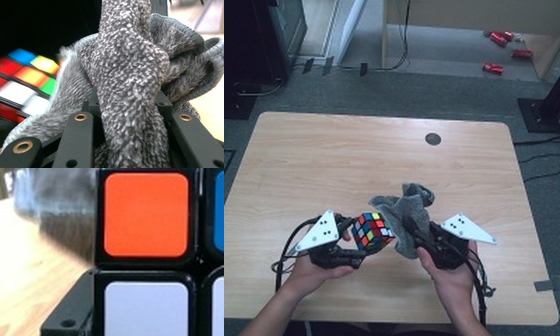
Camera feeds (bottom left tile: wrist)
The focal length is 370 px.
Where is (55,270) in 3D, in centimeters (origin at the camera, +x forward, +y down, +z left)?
(40.4, 1.9, 5.5)

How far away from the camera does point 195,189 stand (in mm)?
74

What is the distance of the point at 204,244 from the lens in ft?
0.24

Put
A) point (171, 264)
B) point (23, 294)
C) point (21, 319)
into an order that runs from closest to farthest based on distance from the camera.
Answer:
point (171, 264)
point (21, 319)
point (23, 294)

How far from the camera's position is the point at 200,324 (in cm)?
7.2

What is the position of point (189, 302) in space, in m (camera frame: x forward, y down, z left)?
(0.072, 0.010, -0.015)

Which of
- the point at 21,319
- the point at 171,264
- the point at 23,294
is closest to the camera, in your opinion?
the point at 171,264

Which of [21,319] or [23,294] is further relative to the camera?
[23,294]

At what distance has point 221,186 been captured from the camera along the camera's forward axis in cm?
7.3

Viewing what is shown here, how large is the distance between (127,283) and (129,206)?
1.6 cm

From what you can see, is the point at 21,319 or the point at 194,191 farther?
the point at 21,319

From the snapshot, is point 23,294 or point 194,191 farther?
point 23,294

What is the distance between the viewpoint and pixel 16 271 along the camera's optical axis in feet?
1.33

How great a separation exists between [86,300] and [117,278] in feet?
0.05

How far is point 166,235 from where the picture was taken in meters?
0.07

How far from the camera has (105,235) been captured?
7.8 centimetres

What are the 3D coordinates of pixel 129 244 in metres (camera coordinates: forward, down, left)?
(0.077, -0.002, -0.004)

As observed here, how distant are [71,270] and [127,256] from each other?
329mm

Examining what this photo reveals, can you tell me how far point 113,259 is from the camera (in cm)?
7.7

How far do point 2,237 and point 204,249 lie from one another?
437 millimetres

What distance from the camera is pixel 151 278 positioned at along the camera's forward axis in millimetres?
75
